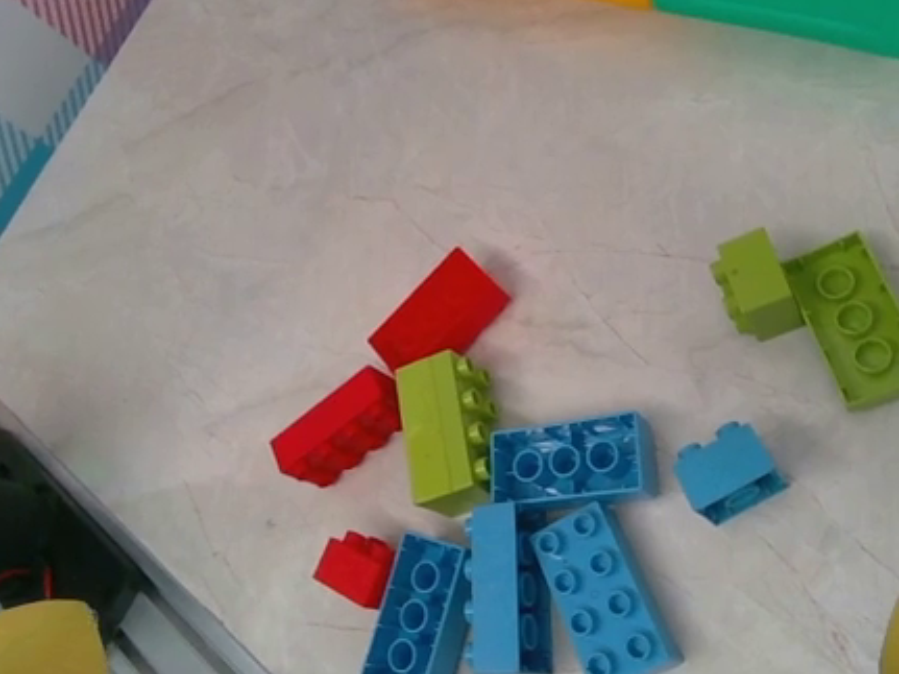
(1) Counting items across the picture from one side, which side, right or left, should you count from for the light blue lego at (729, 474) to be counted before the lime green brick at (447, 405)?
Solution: right
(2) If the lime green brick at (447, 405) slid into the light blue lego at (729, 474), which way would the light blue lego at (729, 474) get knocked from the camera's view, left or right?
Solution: right
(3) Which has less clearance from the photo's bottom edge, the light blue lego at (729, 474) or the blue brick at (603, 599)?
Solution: the blue brick
